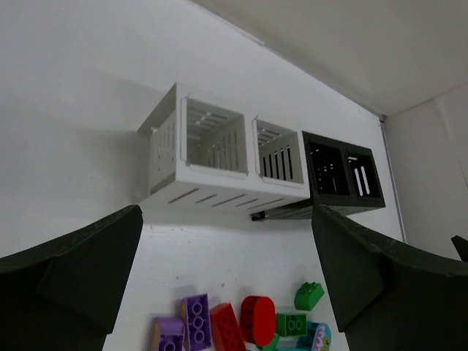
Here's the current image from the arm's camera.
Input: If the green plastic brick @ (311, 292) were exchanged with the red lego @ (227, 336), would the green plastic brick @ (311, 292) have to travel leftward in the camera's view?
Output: yes
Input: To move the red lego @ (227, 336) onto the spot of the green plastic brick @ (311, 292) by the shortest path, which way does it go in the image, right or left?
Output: right
